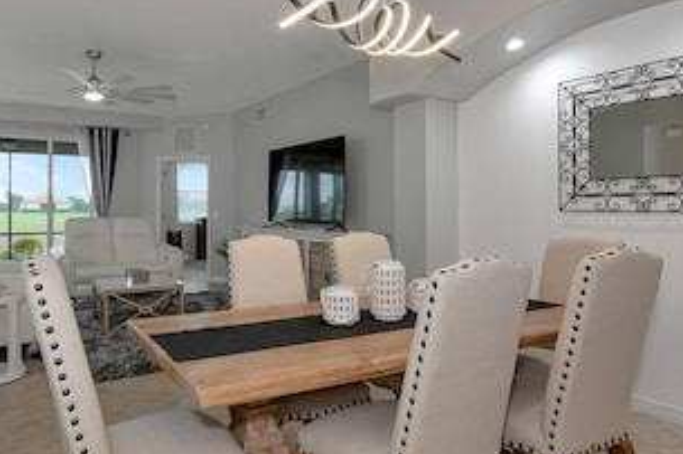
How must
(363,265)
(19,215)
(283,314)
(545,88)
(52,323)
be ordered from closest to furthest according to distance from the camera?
(52,323) < (283,314) < (363,265) < (545,88) < (19,215)

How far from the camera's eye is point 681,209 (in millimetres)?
3066

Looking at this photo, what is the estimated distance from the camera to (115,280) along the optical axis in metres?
5.50

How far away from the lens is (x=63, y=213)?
767 centimetres

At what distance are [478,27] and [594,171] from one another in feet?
3.69

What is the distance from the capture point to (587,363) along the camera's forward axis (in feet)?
5.88

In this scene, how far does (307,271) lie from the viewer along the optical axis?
17.4 feet

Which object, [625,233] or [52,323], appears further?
[625,233]

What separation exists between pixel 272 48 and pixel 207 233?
4353mm

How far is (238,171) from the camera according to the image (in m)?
7.49

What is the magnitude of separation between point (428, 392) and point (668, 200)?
237 centimetres

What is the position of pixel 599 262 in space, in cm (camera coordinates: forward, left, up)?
(173, -78, -10)

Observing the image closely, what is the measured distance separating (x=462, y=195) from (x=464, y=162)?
26cm

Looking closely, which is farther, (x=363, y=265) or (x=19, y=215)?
(x=19, y=215)

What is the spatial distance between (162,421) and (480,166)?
9.98 feet

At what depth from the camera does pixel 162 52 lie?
4639 millimetres

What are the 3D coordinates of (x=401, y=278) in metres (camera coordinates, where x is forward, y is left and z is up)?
(2.20, -0.23, -0.21)

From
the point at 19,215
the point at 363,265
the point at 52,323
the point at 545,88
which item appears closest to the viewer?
the point at 52,323

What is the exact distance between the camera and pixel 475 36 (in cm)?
314

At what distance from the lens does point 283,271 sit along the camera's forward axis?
2.61 meters

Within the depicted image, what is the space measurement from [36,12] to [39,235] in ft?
16.2

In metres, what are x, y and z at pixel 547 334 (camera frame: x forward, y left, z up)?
(2.08, -0.75, -0.40)

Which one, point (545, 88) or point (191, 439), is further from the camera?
point (545, 88)
